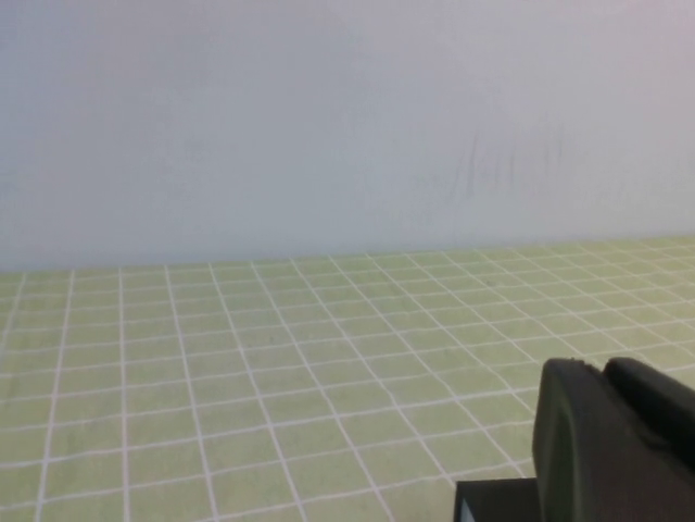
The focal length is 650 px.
### what is distance of the surface at (x=437, y=387) to the camera
0.517 meters

### Camera-to-surface at (x=418, y=440) range?
0.452 meters

### distance camera the surface at (x=26, y=467)
0.424 meters

### the surface at (x=22, y=390) or the surface at (x=304, y=271) nearer to camera
the surface at (x=22, y=390)

### Camera-wise, the surface at (x=603, y=471) or the surface at (x=235, y=431), which is closer?
the surface at (x=603, y=471)

